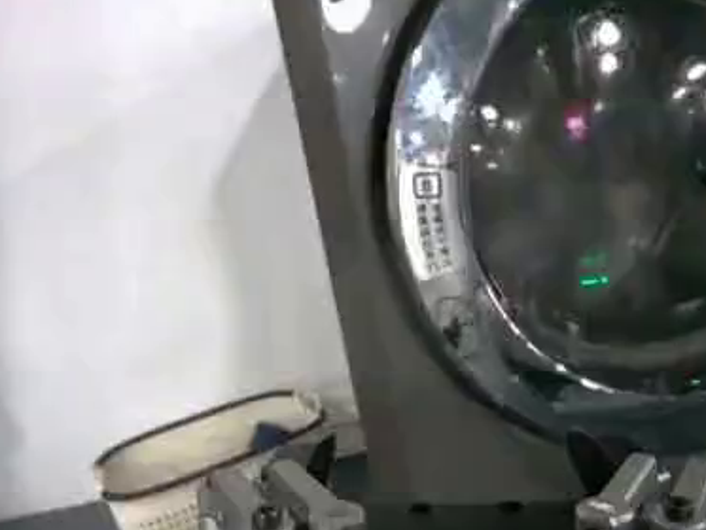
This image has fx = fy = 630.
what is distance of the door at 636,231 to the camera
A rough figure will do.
64 centimetres
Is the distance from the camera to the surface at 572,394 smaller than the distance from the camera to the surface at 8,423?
Yes
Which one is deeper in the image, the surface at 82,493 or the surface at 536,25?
The surface at 82,493
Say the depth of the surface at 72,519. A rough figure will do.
152 centimetres
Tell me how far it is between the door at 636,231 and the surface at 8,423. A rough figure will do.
149 centimetres
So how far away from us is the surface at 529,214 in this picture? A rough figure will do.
63 centimetres
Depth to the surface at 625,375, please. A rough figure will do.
61 centimetres
